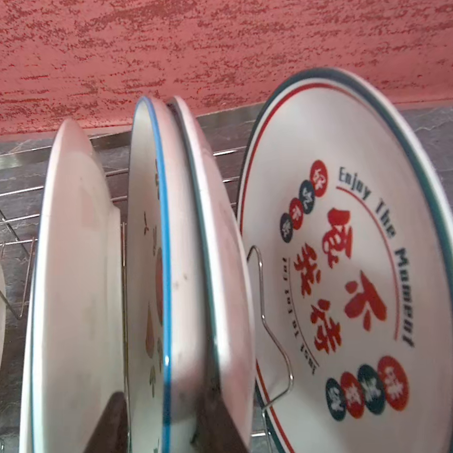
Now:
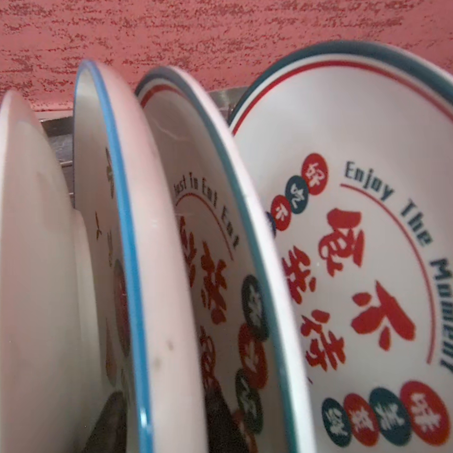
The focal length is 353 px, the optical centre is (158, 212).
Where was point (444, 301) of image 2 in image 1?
[404, 285]
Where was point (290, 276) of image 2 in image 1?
[303, 270]
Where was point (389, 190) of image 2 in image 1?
[368, 191]
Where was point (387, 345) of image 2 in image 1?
[369, 326]
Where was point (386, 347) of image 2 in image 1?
[368, 328]
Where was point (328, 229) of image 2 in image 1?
[328, 227]
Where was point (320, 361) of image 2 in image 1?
[324, 345]
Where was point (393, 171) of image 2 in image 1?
[369, 175]
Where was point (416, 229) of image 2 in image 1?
[385, 224]
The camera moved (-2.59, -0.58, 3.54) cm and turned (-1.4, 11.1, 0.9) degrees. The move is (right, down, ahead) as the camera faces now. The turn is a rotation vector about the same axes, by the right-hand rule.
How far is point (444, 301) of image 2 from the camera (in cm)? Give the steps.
Same point in image 1: (404, 285)
Lens distortion: small, but non-square pixels can throw off triangulation
Depth ≈ 11.2 cm
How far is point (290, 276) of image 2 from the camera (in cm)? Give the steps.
Same point in image 1: (303, 270)
Lens distortion: small
With the camera's turn undone = (303, 270) rotated by (1.4, -11.1, -0.9) degrees = (228, 256)
Parallax in x = 228 − 290 = -62 px
Pixels from centre = 228 − 158 = 70 px
Depth = (focal length × move right − pixels from centre × move ahead) / parallax = (353 × (-2.59) − 70 × 3.54) / (-62) = (-914.27 − 247.8) / (-62) = -1162.07 / (-62) = 18.7 cm
